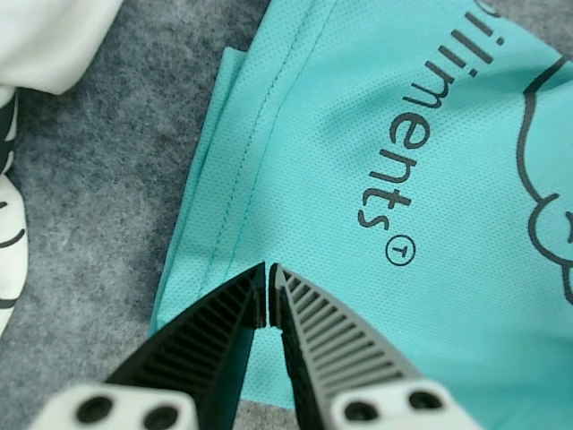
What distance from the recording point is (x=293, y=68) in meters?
0.130

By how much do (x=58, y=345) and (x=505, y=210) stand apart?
16.8 centimetres

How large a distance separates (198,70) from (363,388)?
0.109 metres

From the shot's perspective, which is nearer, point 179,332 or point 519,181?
point 179,332

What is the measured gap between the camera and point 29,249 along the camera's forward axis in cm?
13.9

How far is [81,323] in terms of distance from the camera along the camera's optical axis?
0.146 meters

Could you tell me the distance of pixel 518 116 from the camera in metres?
0.142

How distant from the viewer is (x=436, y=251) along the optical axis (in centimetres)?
14.8

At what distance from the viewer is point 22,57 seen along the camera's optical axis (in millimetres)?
106

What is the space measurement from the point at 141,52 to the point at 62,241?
6.9cm

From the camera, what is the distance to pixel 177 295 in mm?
136

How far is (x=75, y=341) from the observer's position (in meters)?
0.147

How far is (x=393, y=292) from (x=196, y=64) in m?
0.104

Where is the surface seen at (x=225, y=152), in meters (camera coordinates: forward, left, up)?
(0.133, 0.018, 0.019)

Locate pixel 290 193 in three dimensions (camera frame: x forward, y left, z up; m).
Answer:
(0.137, -0.004, 0.006)

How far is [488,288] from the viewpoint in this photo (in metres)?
0.152

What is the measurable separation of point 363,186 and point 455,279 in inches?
1.96

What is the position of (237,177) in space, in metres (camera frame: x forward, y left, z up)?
(0.134, 0.014, 0.011)

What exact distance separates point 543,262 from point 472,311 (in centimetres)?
3.2

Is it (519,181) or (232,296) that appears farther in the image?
(519,181)

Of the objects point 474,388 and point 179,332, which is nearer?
point 179,332
